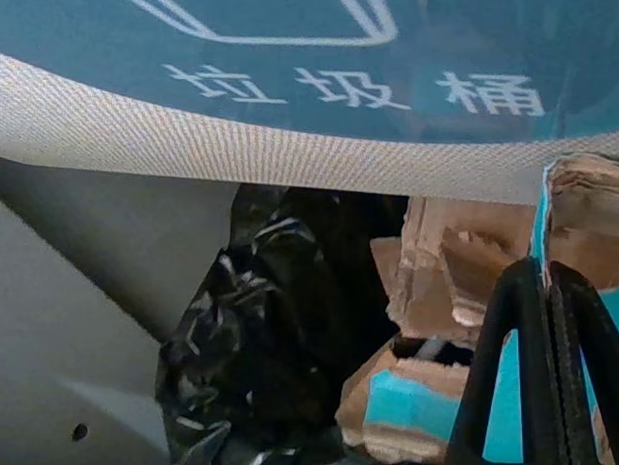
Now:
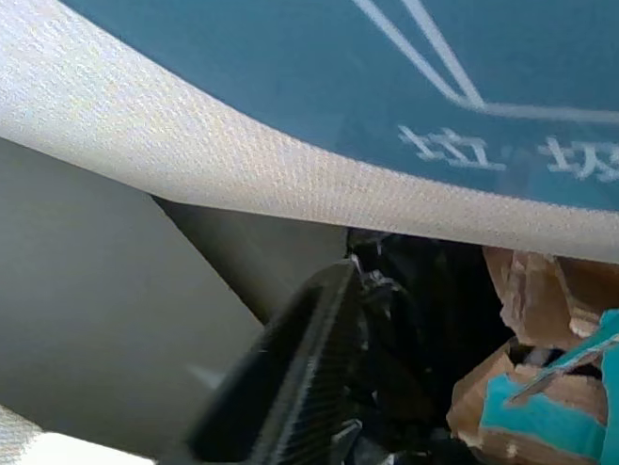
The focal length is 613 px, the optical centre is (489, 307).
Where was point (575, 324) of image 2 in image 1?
[457, 313]
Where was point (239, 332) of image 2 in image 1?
[120, 341]
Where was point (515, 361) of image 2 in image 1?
[398, 356]
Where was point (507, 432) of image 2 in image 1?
[392, 427]
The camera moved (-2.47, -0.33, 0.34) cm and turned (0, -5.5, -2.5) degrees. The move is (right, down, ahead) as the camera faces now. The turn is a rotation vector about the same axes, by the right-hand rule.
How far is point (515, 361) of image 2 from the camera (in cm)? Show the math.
In image 1: (398, 356)
Lens distortion: small
Without the rotation = (398, 356) rotated by (0, 5.5, 2.5) degrees = (455, 353)
Disparity in x = 455 - 515 = -60 px
Pixels from centre = 455 - 489 = -34 px
Depth = (focal length · move right - pixels from centre · move ahead) / disparity = (613 · (-2.47) - (-34) · 0.34) / (-60) = (-1514.11 - (-11.56)) / (-60) = -1502.55 / (-60) = 25.0 cm
